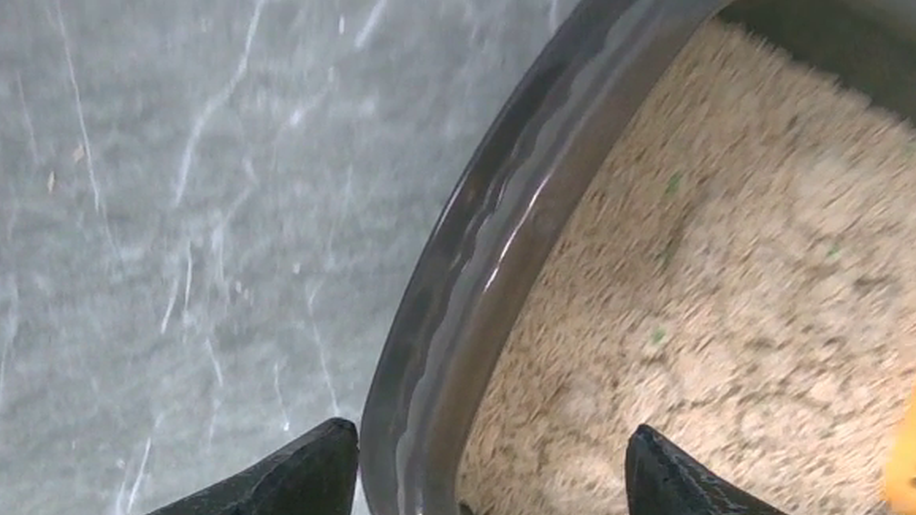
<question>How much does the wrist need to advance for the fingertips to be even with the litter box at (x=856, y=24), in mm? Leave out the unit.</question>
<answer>131</answer>
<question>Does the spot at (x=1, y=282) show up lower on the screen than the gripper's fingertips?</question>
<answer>no</answer>
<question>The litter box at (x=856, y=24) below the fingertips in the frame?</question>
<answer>no</answer>
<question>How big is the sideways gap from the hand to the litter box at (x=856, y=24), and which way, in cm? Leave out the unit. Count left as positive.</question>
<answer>-11.0</answer>
